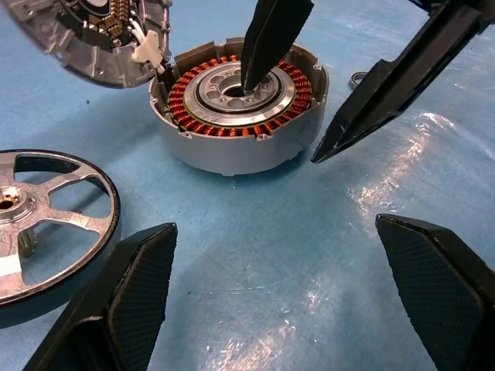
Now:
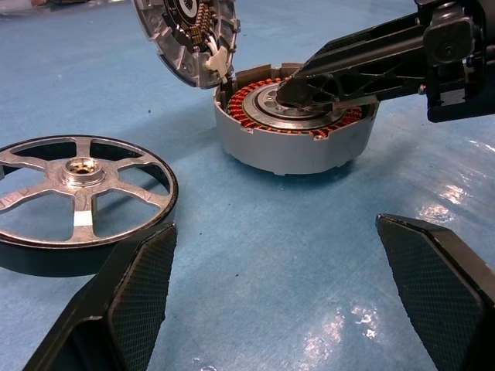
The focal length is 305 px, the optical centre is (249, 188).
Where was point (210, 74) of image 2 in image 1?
[141, 67]
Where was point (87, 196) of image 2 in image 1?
[13, 236]
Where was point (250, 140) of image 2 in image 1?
[190, 144]
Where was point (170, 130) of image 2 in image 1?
[112, 124]
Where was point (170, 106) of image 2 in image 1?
[111, 93]
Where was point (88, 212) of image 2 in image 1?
[15, 255]
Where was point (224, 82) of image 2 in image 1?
[161, 71]
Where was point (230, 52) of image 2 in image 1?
[163, 34]
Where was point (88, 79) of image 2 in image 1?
[13, 63]
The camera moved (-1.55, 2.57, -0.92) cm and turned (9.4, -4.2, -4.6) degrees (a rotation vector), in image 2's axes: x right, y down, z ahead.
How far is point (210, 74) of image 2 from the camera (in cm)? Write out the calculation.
Same point in image 1: (141, 67)
Lens distortion: small
With the camera's turn undone = (141, 67) rotated by (-9.4, 4.2, 4.6) degrees = (178, 117)
Parallax in y = 117 - 74 = 43 px
Pixels from centre = 117 - 188 = -71 px
Depth = (focal length * move down - pixels from centre * move ahead) / parallax = (305 * 2.57 - (-71) * (-0.92)) / 43 = (783.85 - 65.32) / 43 = 718.53 / 43 = 16.7 cm
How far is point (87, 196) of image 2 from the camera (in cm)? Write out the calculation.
Same point in image 1: (13, 236)
Lens distortion: small
With the camera's turn undone = (13, 236) rotated by (-9.4, 4.2, 4.6) degrees = (35, 267)
Parallax in y = 267 - 196 = 71 px
Pixels from centre = 267 - 188 = 79 px
Depth = (focal length * move down - pixels from centre * move ahead) / parallax = (305 * 2.57 - 79 * (-0.92)) / 71 = (783.85 - (-72.68)) / 71 = 856.53 / 71 = 12.1 cm
